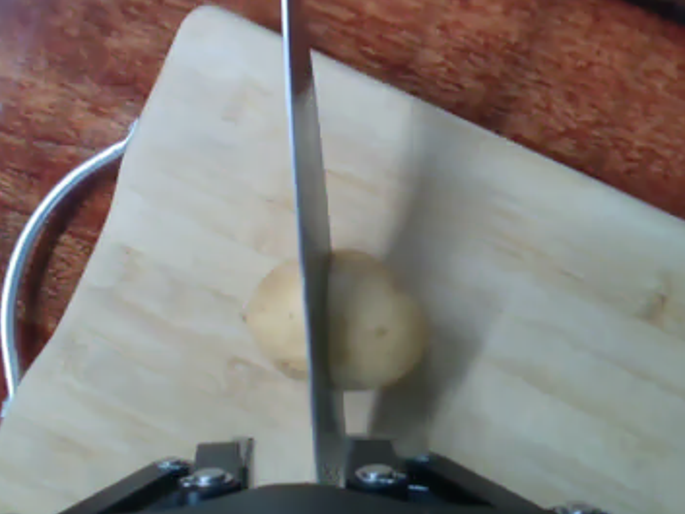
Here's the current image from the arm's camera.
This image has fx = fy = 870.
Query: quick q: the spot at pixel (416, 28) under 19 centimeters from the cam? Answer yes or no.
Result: no
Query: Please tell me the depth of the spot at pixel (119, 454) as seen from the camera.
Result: It's 34.7 centimeters away.
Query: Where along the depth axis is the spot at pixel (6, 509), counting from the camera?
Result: Its depth is about 35.3 centimeters.
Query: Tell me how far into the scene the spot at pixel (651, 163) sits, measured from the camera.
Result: 34.2 centimeters, roughly.
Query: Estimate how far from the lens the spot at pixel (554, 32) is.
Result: 33.8 centimeters from the camera.
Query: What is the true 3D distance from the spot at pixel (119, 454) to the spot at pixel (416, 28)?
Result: My estimate is 20.4 centimeters.
